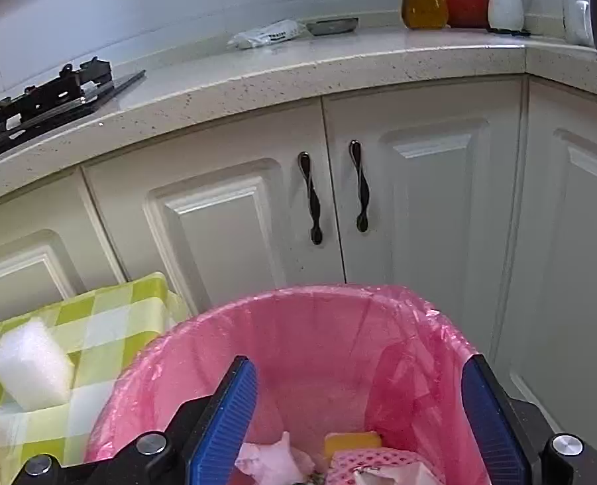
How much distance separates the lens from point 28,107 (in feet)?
1.806

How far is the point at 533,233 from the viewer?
1.871ft

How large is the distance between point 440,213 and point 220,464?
546 mm

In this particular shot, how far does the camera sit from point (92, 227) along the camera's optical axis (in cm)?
46.5

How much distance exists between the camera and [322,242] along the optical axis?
1.815 feet

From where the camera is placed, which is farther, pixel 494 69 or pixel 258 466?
pixel 494 69

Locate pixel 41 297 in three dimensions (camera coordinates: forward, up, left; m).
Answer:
(0.489, -0.070, 0.366)

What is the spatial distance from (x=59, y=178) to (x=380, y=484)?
1.491 feet

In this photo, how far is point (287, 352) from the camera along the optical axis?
32.1cm

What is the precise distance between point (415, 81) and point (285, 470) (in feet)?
1.418

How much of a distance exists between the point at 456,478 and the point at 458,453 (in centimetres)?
2.7

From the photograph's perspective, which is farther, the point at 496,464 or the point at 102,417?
the point at 102,417

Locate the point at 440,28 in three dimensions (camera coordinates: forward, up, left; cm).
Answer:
(70.8, 43.9, -27.0)

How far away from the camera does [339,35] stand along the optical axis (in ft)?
2.540

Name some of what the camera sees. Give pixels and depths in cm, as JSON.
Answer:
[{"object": "tissue", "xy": [272, 466], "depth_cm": 32.0}, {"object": "pink-lined bin", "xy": [423, 321], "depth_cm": 24.3}]

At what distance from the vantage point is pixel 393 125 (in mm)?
490

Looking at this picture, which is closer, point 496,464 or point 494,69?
point 496,464

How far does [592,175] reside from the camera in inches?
16.23
